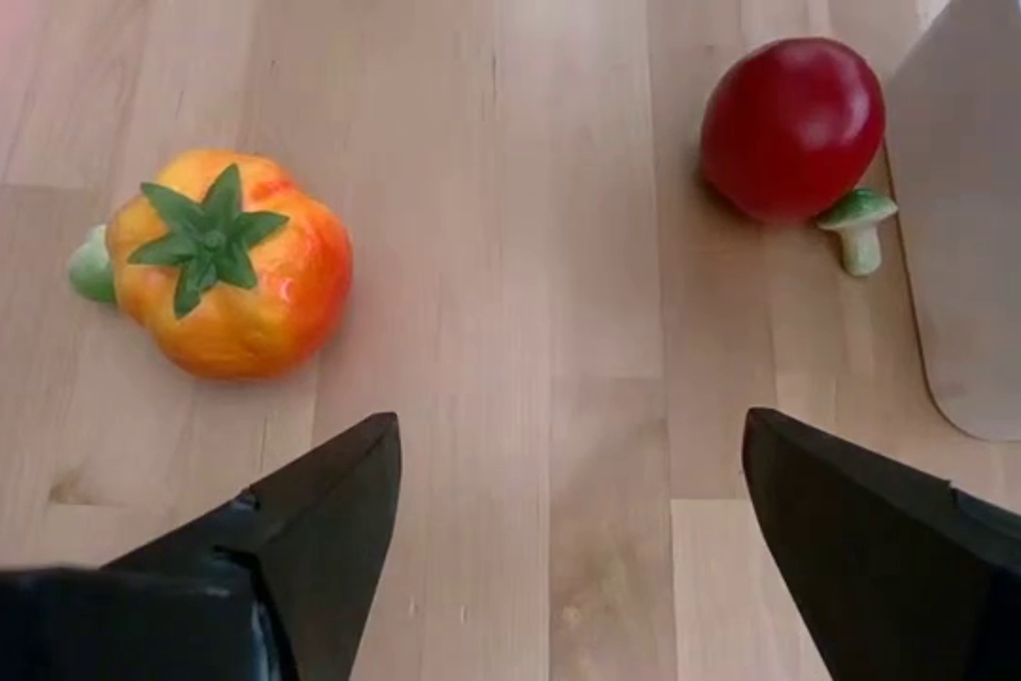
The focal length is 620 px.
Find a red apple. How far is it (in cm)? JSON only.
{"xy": [791, 129], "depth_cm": 23.1}
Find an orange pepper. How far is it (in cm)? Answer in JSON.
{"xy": [235, 265], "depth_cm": 19.3}
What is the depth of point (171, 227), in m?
0.19
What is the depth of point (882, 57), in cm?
30.9
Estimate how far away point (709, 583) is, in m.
0.24
